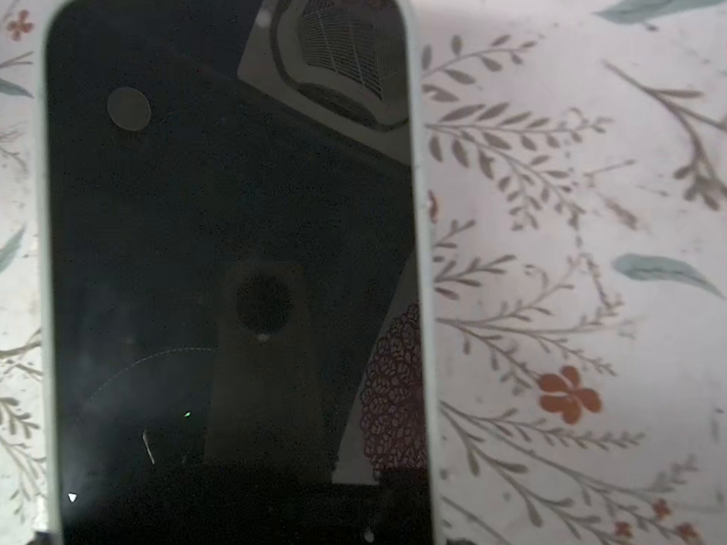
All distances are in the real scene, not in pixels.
The distance of the spot at pixel x=411, y=93 from the spot at pixel x=313, y=358 is about 5 cm.
The spot at pixel x=162, y=2 has a depth from the camera of 9 cm.
The spot at pixel x=348, y=541 sits 9 cm from the camera.
The distance from the camera to the spot at pixel x=497, y=411 is 14 cm.
Along the camera's viewing axis, the spot at pixel x=411, y=93 is 10 cm out.
Between the spot at pixel x=142, y=344 and the spot at pixel x=497, y=411, the distance is 10 cm.
